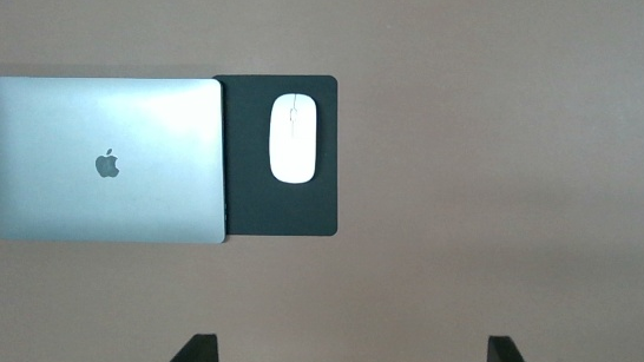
In the image from the wrist camera, what shift lines the gripper up on the white mouse? I need it in inches. Round it. Tell me briefly.
The move is 4 inches to the left and 3 inches up.
Approach-axis distance from fingertips to the white mouse, please. I need it in inches. Round it. Tell me briefly.
Something like 17 inches.
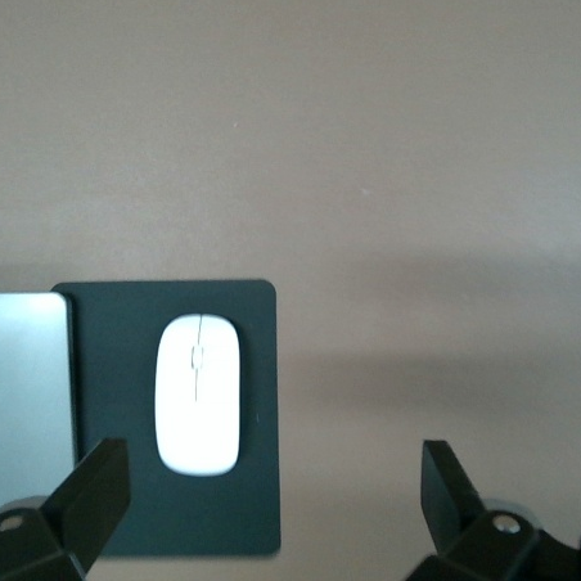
Approach-axis distance from fingertips to the mouse at x=197, y=391, please. I need it in inches. Round it. Tell me briefly.
Something like 7 inches.
